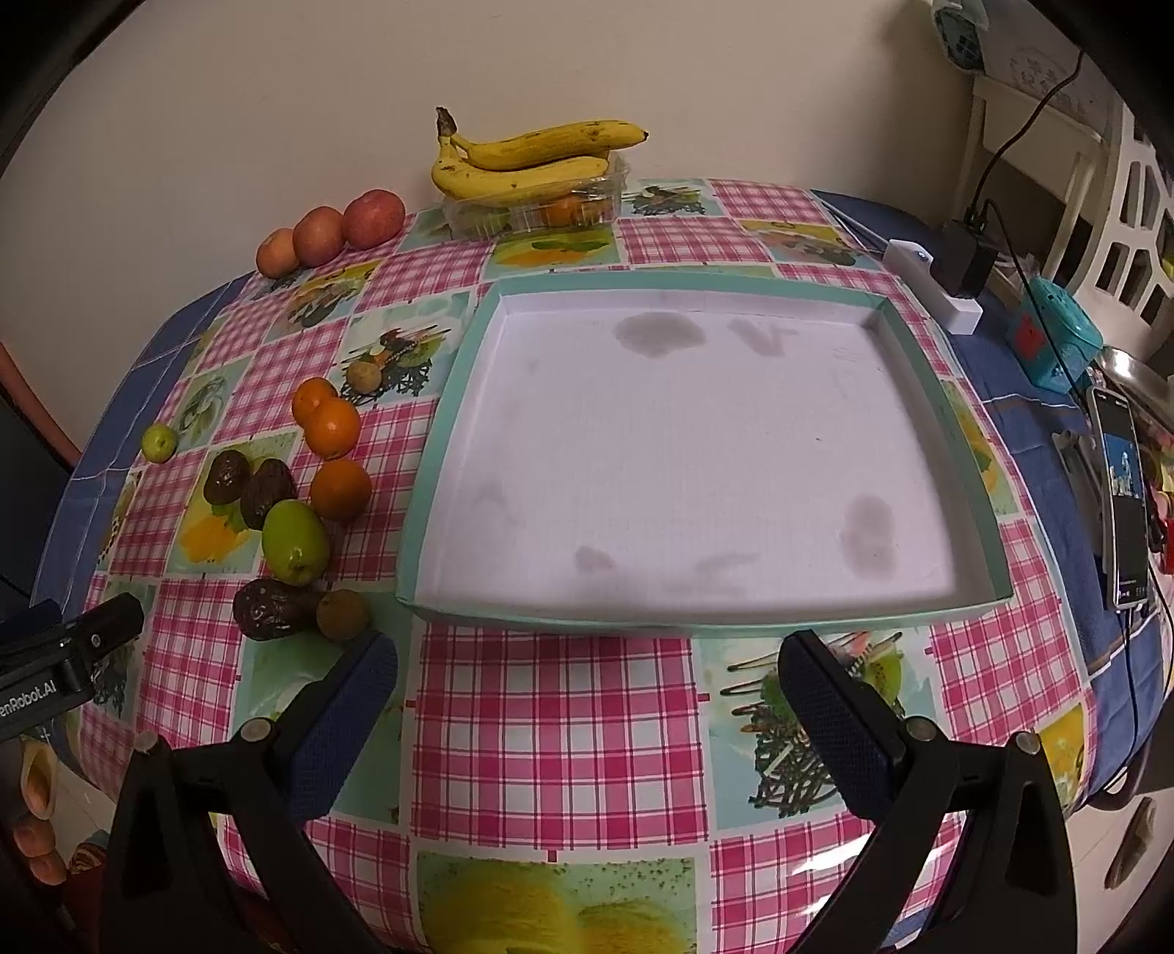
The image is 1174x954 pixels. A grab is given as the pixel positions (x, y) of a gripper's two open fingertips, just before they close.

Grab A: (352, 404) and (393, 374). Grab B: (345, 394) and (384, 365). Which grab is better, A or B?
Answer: B

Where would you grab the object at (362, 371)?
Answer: [[329, 409], [402, 354]]

